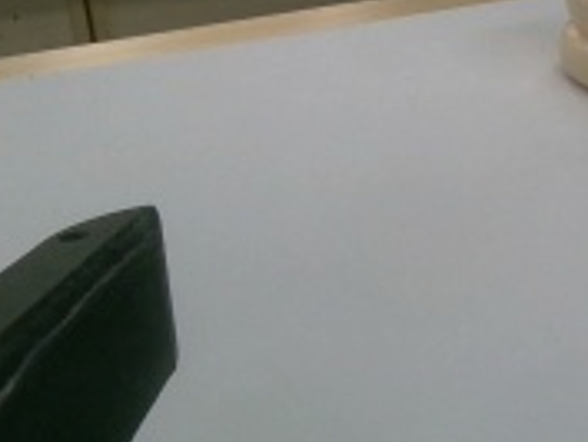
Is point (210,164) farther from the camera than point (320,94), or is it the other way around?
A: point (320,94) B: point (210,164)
A
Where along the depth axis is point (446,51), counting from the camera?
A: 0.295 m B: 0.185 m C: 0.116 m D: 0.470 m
D
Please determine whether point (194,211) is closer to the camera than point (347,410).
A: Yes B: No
B
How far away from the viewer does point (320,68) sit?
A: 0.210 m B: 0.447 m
B
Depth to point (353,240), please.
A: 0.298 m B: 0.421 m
A
